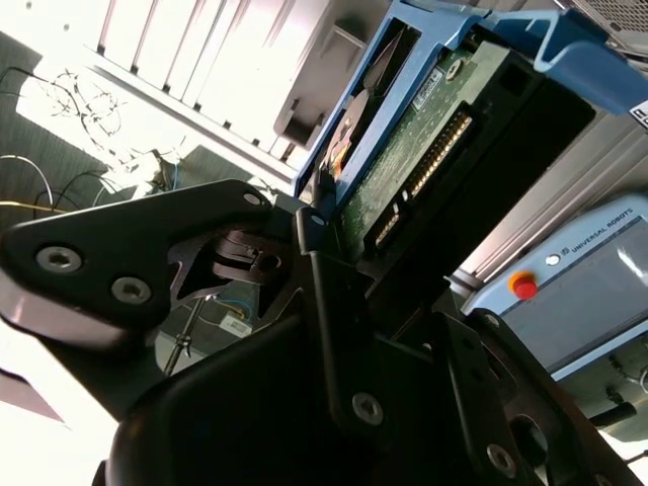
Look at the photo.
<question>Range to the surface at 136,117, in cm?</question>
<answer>134.2 cm from the camera.</answer>
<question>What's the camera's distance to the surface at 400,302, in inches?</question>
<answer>4.3 in.</answer>
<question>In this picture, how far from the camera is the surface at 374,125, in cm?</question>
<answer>14.7 cm or so.</answer>
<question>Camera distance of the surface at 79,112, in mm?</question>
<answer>1336 mm from the camera.</answer>
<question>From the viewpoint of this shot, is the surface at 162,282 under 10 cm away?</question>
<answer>yes</answer>
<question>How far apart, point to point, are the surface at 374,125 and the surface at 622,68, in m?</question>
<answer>It comes to 0.081 m.</answer>
